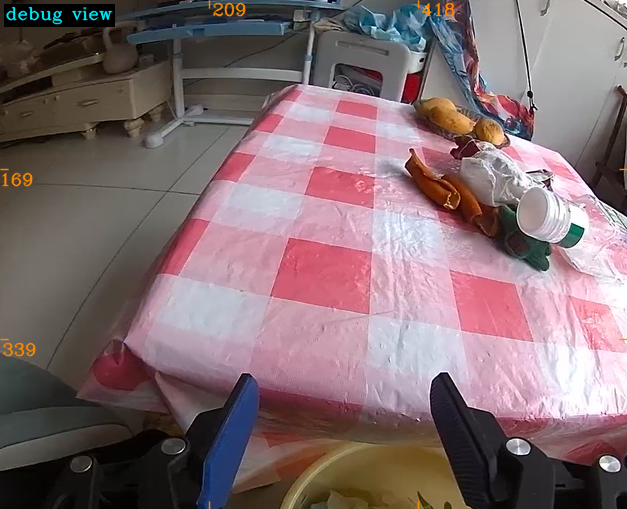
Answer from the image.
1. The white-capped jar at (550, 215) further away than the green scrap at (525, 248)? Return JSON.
{"estimate": false}
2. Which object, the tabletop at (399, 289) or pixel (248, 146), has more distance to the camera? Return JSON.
{"estimate": "pixel (248, 146)"}
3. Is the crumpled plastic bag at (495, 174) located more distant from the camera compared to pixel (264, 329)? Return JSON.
{"estimate": true}
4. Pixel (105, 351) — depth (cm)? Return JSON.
{"estimate_cm": 16.2}
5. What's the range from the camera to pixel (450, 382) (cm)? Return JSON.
{"estimate_cm": 10.1}
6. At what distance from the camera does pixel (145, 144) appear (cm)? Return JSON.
{"estimate_cm": 124.6}
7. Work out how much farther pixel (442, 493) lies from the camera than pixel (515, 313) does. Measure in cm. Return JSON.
{"estimate_cm": 9.6}
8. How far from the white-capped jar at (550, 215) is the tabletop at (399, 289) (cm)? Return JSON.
{"estimate_cm": 12.7}
